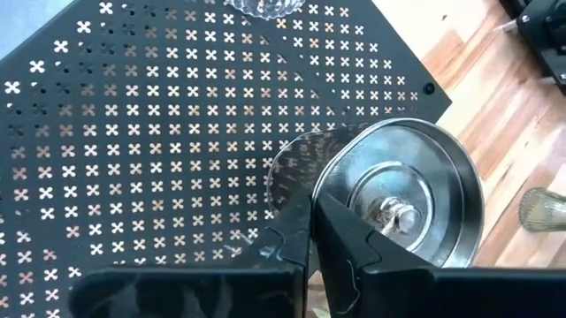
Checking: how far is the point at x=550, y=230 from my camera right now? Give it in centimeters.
44.0 centimeters
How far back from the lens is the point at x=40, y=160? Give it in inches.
6.4 inches
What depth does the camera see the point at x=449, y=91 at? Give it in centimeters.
38.8 centimeters
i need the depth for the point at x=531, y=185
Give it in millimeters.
432 millimeters
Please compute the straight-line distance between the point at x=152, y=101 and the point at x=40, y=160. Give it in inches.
2.8 inches
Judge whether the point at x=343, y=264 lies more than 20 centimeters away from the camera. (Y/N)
N
